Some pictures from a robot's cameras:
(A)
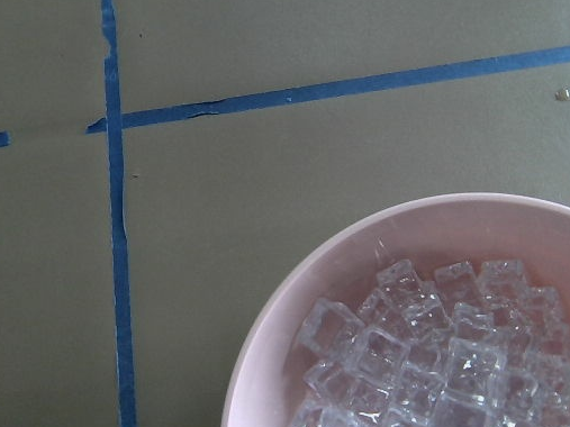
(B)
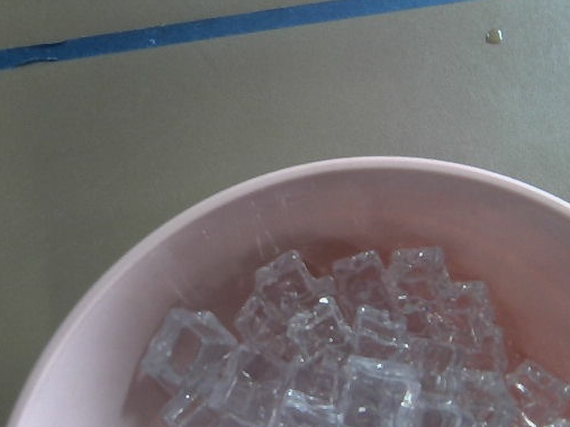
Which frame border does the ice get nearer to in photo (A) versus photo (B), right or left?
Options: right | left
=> right
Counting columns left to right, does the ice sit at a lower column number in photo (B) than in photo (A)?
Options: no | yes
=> yes
